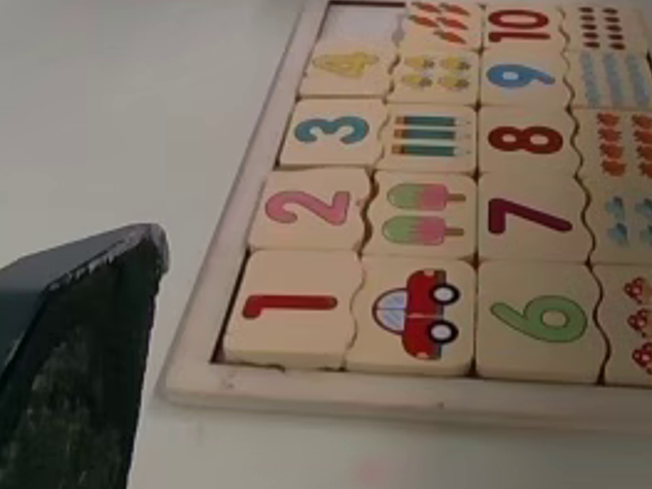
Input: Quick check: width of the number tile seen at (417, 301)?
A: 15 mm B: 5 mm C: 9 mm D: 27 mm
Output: D
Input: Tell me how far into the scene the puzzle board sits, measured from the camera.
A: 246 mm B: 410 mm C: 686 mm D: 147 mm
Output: A
